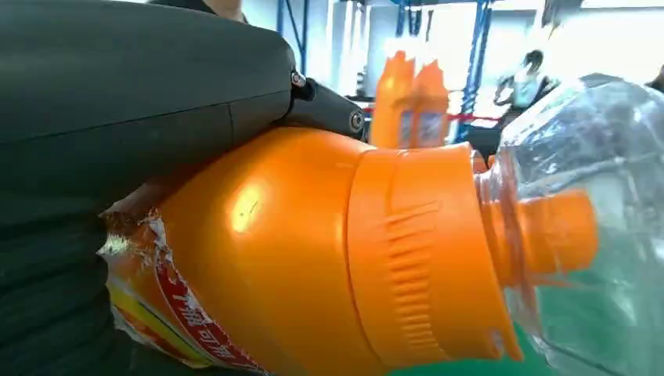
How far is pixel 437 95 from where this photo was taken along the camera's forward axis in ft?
1.909

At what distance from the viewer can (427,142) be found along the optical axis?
1.985 feet

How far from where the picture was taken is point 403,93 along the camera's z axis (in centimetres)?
54.3
